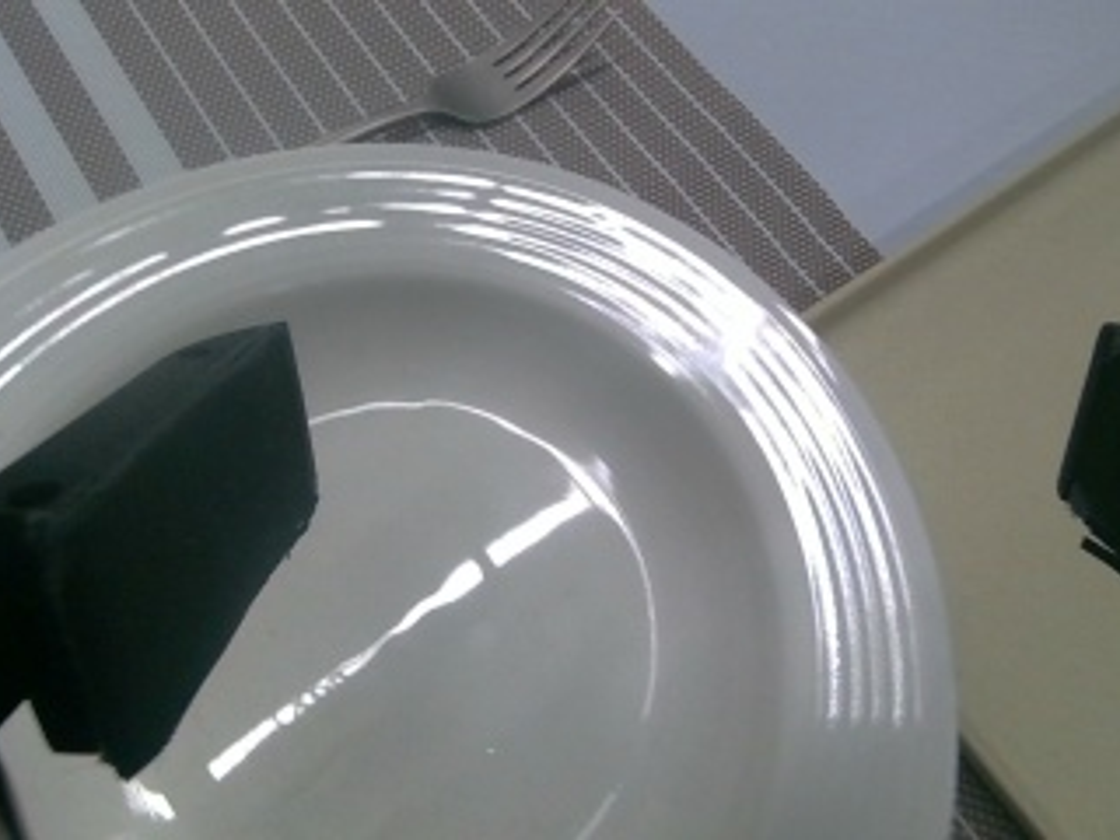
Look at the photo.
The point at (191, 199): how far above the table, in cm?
Its height is 3.9 centimetres.
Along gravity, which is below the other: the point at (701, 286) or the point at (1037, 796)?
It's the point at (1037, 796).
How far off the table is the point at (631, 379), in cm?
It's 2.4 centimetres up.
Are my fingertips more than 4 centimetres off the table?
yes
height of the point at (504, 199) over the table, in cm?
Its height is 3.5 centimetres.
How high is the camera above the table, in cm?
It's 17.8 centimetres up.
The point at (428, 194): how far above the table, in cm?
It's 3.5 centimetres up.
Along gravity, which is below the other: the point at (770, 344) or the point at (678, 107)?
It's the point at (678, 107).
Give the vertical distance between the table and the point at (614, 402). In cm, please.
It's 1.9 centimetres up.
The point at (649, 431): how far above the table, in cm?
Its height is 2.0 centimetres.
